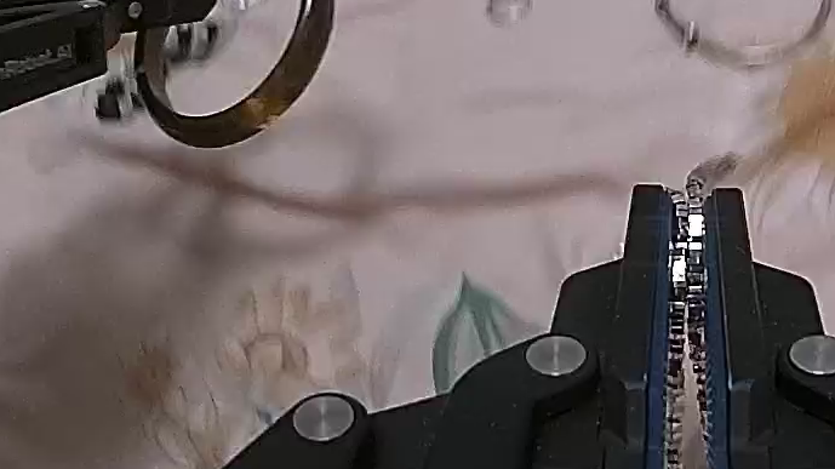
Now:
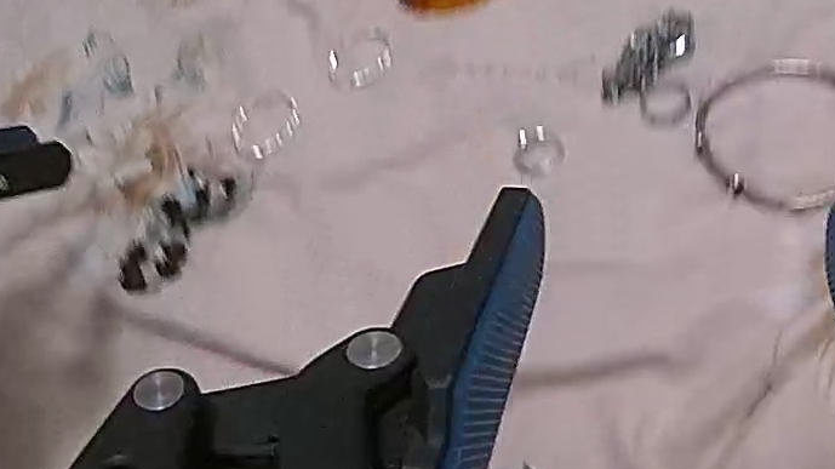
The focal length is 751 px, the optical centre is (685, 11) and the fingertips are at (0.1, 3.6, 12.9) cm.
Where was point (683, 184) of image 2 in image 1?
[642, 34]
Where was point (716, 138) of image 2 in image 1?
out of view
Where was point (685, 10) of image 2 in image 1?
out of view
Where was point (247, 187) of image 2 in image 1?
[228, 32]
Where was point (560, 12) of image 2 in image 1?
out of view
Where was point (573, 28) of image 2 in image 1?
out of view
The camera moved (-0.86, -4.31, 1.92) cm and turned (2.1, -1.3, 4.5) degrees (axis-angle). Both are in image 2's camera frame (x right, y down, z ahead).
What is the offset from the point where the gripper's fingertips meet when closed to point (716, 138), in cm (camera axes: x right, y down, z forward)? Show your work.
In image 1: out of view, so can't triangulate
Estimated depth ≈ 27.9 cm
Right of the camera = (x − centre x) × depth / focal length = (716 − 685) × 27.9 / 751 = 1.2 cm
Down from the camera = (y − centre y) × depth / focal length = (138 − 11) × 27.9 / 751 = 4.7 cm
Offset = (right, down, depth) − fingertips = (1.2, 4.7, 27.9) − (0.1, 3.6, 12.9) = (1.1, 1.1, 15.0) cm
Between the fingers? no
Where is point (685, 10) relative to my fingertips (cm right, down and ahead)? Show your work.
In image 1: out of view, so can't triangulate
Estimated depth ≈ 34.2 cm
Right of the camera = (x − centre x) × depth / focal length = (685 − 685) × 34.2 / 751 = 0.0 cm
Down from the camera = (y − centre y) × depth / focal length = (10 − 11) × 34.2 / 751 = 0.0 cm
Offset = (right, down, depth) − fingertips = (0.0, 0.0, 34.2) − (0.1, 3.6, 12.9) = (-0.1, -3.6, 21.3) cm
Between the fingers? no
